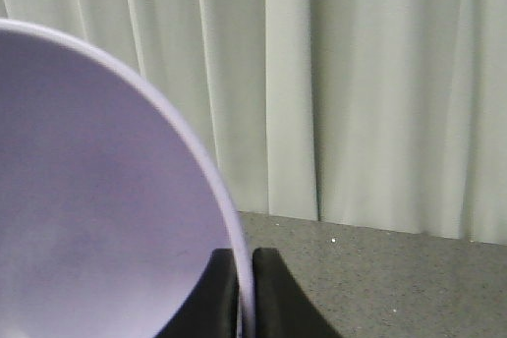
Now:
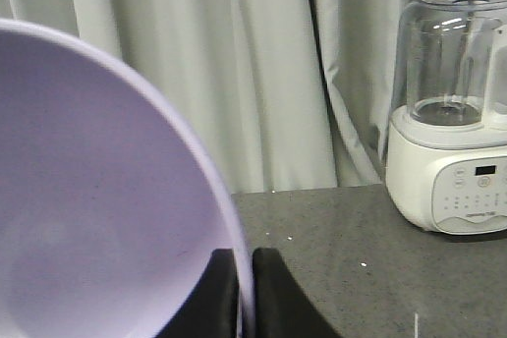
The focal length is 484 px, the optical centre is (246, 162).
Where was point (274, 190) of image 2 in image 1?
[473, 238]
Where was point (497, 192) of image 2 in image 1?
out of view
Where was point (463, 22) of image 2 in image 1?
out of view
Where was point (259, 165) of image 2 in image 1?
[457, 203]
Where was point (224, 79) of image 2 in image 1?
[432, 91]
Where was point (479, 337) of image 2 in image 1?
out of view
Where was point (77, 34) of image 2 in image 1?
[262, 24]
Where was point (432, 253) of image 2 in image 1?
out of view
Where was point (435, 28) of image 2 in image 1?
out of view
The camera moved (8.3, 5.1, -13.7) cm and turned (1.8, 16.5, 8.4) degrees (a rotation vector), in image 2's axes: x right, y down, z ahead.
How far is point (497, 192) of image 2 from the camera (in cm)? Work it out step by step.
Same point in image 1: out of view, so can't triangulate
Estimated depth ~ 71.6 cm
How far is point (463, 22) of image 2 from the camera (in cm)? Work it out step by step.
Same point in image 1: out of view, so can't triangulate
Estimated depth ~ 72.7 cm
